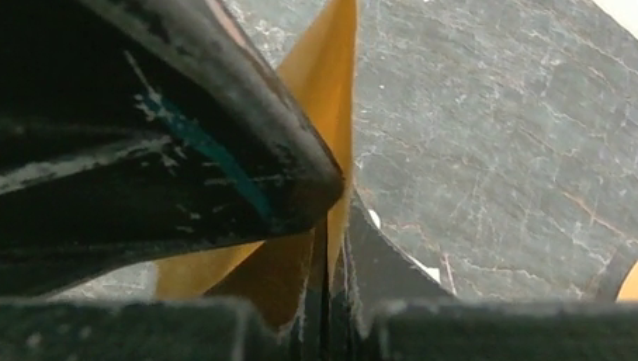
pixel x=263, y=49 further from lens than pixel x=603, y=7
Answer in JSON. Answer: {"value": false}
I'm checking: pixel x=174, y=59 further than 9.6cm from the camera? Answer in JSON. Answer: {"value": false}
I want to know how far pixel x=305, y=256 is from the camera. Measure in cm. Answer in JSON. Answer: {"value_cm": 9.6}
